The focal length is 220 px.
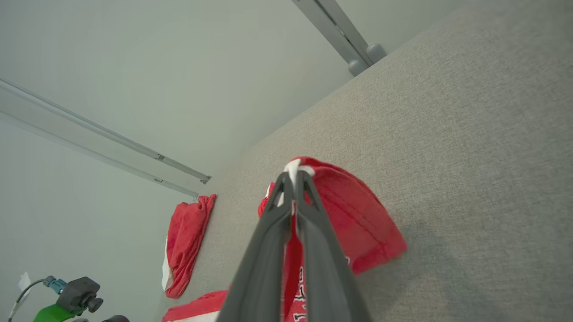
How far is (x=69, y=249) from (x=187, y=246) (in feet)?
2.081

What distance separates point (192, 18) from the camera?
532 millimetres

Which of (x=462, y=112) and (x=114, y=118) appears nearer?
(x=462, y=112)

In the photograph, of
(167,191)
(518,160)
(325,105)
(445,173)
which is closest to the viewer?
(518,160)

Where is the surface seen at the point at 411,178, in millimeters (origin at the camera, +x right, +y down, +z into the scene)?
(108, 16, 189)

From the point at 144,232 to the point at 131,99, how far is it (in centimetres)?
50.7

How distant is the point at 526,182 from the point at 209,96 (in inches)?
29.20

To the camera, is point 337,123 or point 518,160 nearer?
point 518,160

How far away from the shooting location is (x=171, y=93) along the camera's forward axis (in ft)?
2.359

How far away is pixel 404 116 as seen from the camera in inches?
8.89

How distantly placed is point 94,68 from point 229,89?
434 millimetres

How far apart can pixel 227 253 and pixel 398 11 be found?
609 millimetres

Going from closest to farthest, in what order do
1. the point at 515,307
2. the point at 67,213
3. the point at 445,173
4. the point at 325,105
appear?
the point at 515,307 → the point at 445,173 → the point at 325,105 → the point at 67,213

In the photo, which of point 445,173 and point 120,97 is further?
point 120,97

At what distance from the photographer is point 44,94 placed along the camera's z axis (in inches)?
30.34

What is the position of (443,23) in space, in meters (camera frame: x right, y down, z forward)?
(0.188, -0.163, 0.254)

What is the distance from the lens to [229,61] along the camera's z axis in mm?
613

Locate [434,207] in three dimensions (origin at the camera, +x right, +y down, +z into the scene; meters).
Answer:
(0.113, 0.037, 0.166)

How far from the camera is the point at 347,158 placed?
0.839ft

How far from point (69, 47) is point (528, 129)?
0.992m

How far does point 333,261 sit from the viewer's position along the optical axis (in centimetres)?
6.0

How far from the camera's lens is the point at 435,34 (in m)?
0.254

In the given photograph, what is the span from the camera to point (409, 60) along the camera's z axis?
10.46 inches
